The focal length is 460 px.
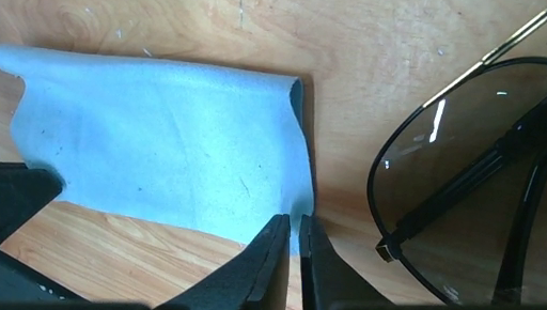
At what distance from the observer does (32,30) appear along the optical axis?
20.1 centimetres

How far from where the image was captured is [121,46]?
171mm

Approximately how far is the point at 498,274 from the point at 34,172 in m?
0.18

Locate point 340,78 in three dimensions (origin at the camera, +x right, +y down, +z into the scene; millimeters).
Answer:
(18, -21, 123)

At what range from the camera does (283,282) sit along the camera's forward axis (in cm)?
12.3

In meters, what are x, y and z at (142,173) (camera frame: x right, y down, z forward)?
(-0.050, 0.007, 0.181)

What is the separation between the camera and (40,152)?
0.20 metres

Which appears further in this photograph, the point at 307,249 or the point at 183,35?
the point at 183,35

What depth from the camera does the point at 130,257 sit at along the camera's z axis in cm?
23.1

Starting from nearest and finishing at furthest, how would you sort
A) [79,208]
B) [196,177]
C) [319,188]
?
[319,188] → [196,177] → [79,208]

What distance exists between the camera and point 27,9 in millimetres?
196

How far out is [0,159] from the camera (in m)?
0.27

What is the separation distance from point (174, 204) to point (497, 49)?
12.6 centimetres

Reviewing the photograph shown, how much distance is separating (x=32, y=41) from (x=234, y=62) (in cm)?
11.0

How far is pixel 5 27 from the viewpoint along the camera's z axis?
0.694ft

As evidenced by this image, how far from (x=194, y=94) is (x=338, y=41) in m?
0.05

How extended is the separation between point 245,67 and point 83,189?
101mm

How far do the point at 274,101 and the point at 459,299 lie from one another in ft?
0.26

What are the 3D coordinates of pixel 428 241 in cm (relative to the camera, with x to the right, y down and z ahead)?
(4.4, 2.4, 12.6)

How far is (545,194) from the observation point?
0.10 m

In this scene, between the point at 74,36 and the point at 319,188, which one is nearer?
the point at 319,188

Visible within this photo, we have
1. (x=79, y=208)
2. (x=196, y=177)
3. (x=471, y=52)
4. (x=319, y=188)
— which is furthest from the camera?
(x=79, y=208)

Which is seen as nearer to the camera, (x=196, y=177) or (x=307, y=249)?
(x=307, y=249)
